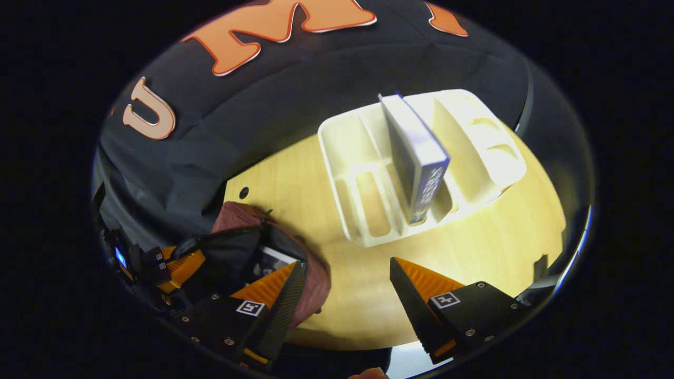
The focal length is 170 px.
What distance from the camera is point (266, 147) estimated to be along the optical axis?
0.512 meters

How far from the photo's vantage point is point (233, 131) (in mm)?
386

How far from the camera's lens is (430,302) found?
6.3 cm

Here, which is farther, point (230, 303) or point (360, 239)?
point (360, 239)

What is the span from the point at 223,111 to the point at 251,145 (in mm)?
181

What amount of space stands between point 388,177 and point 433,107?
0.209 meters

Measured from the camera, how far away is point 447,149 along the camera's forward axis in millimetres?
286

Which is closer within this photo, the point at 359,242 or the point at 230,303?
the point at 230,303

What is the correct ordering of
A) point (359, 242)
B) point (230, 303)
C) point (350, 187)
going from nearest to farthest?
point (230, 303) → point (359, 242) → point (350, 187)

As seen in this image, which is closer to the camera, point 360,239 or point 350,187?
point 360,239

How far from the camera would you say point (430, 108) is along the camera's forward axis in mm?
258

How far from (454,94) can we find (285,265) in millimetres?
553

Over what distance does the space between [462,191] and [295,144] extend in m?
0.541

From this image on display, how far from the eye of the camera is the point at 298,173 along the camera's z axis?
49.6cm

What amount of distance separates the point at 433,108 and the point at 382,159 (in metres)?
0.187

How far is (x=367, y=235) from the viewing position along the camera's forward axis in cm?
33.7

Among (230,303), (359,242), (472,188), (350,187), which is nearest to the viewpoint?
(230,303)

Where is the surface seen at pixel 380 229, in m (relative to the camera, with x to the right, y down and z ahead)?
(0.088, 0.084, 0.333)

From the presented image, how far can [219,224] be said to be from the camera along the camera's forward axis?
1.271ft

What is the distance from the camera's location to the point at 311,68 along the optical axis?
0.263 metres

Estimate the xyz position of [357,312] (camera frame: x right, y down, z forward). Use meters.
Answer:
(0.041, 0.282, 0.265)

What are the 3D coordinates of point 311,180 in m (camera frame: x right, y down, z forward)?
(-0.075, -0.043, 0.465)

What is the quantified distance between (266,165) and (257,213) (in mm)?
264
